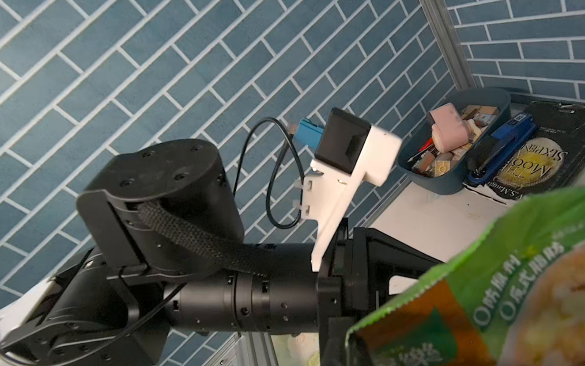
the point at (37, 112) depth from viewpoint (centimetres) ... 50.9
distance from camera to the point at (272, 268) (centimetres) ... 19.2
line length the point at (37, 112) to the point at (532, 46) (centimetres) ... 82.1
